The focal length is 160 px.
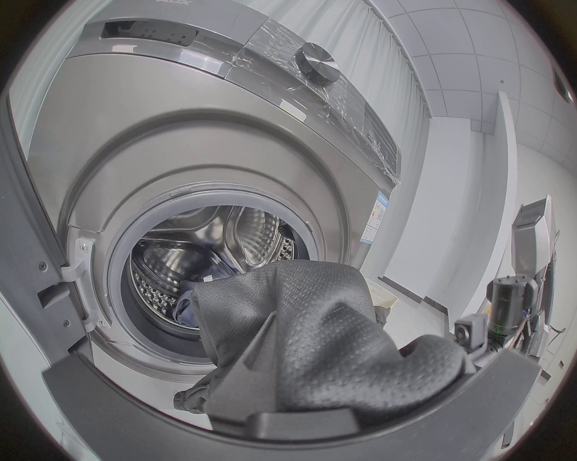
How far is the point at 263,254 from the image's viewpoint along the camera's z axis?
1.903 ft

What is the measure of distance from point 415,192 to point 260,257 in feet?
7.991

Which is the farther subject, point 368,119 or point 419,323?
point 419,323

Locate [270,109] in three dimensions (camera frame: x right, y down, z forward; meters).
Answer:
(-0.018, -0.121, 0.132)

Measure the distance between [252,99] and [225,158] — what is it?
64 millimetres

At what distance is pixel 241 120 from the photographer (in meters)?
0.129

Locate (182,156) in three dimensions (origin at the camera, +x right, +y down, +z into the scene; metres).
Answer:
(-0.099, -0.068, 0.120)

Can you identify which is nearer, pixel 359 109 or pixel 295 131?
pixel 295 131

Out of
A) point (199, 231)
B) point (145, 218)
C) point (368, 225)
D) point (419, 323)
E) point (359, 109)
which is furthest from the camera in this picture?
point (419, 323)

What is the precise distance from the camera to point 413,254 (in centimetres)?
178.6

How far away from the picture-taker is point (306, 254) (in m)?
0.249

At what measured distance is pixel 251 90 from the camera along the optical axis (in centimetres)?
11.5

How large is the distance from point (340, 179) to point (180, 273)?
53.6 cm

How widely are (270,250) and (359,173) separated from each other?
17.19 inches

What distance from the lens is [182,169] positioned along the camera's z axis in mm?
124

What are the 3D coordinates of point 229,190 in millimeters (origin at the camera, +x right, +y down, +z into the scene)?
(-60, -40, 150)

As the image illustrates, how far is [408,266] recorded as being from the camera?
71.49 inches

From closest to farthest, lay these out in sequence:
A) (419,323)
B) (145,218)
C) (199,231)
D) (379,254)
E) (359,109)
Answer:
(145,218) → (359,109) → (199,231) → (419,323) → (379,254)

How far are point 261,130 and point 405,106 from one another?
206.9 centimetres

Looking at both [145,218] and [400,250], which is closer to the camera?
[145,218]

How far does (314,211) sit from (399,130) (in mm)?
1743

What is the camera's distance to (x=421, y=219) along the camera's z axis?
1771 mm

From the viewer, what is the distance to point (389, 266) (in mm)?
2035
